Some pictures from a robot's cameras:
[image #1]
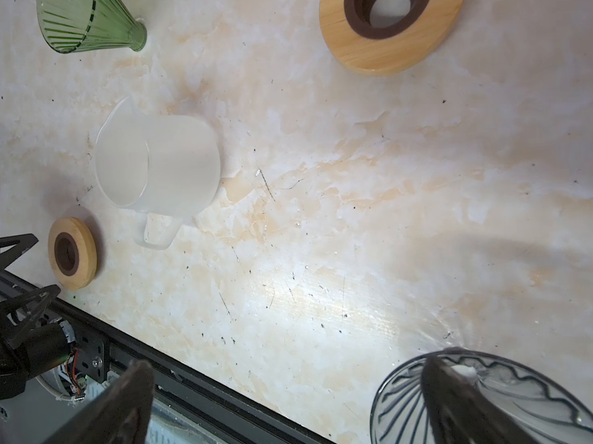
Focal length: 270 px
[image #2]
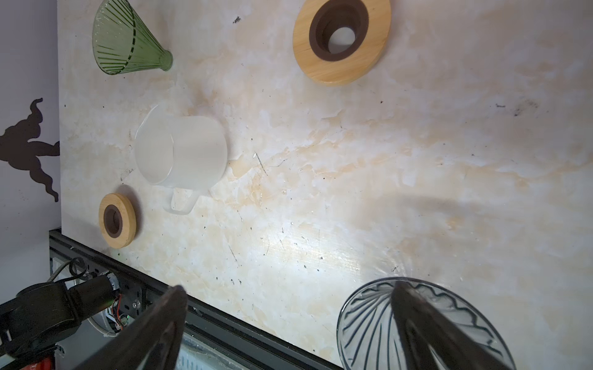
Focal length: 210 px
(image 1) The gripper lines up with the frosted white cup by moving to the left.
